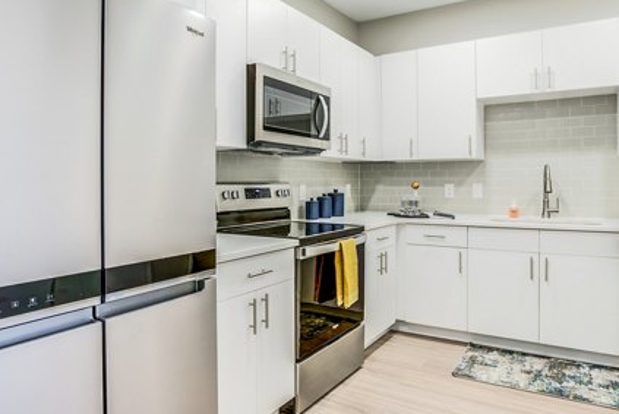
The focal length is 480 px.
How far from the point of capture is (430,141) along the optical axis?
149 inches

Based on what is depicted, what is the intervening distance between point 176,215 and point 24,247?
18.1 inches

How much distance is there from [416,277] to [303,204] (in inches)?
39.3

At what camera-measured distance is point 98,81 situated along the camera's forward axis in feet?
3.95

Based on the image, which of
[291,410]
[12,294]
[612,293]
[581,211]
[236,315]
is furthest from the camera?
[581,211]

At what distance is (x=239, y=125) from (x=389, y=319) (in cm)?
191

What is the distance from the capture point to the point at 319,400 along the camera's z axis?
2.60m

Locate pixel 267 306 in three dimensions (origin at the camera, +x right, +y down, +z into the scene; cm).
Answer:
(-19, 44, 214)

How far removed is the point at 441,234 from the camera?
3.47m

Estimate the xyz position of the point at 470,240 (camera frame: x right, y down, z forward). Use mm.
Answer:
(1124, 233, 3375)

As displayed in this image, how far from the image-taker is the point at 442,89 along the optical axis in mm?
3725

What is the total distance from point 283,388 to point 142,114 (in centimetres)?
152

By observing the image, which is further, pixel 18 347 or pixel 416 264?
pixel 416 264

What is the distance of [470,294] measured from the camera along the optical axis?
11.1 ft

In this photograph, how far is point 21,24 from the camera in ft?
3.38

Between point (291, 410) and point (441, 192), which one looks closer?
point (291, 410)

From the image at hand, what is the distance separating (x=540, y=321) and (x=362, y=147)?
68.0 inches

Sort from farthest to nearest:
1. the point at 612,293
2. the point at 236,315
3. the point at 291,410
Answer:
the point at 612,293 → the point at 291,410 → the point at 236,315

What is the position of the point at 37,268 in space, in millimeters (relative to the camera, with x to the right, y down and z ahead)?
(-625, 141, 1082)

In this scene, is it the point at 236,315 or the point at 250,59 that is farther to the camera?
the point at 250,59

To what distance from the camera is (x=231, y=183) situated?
9.15 ft

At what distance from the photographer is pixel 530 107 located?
146 inches

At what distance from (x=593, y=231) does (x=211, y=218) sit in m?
2.52
